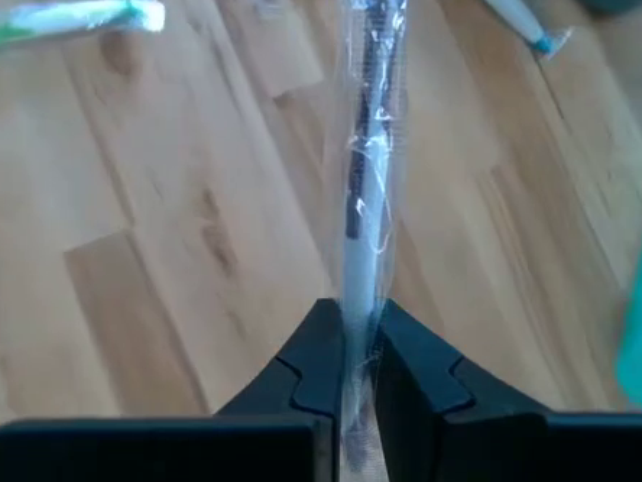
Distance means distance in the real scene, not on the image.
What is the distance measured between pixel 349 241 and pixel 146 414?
0.657 ft

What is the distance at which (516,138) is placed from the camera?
290mm

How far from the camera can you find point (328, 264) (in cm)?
26.9

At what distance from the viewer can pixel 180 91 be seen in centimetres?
27.1

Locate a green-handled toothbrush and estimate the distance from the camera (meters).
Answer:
(3, 34), 0.263 meters

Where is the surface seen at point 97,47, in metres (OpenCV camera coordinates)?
(-0.131, -0.113, 0.268)

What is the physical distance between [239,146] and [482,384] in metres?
0.229

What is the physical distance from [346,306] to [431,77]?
0.753ft

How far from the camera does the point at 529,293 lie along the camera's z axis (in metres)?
0.279

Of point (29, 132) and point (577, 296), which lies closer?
point (29, 132)

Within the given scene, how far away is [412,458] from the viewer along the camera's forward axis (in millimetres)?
70

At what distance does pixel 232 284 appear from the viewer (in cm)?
26.2

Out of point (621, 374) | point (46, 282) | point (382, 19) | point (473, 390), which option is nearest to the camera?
point (473, 390)

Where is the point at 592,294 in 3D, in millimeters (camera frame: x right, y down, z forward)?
(163, 32, 283)

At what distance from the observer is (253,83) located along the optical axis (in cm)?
27.6

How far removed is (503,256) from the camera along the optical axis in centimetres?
28.0

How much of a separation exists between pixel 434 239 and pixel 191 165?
0.147m

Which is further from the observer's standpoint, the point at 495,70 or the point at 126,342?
the point at 495,70

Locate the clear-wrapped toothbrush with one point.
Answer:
(366, 164)
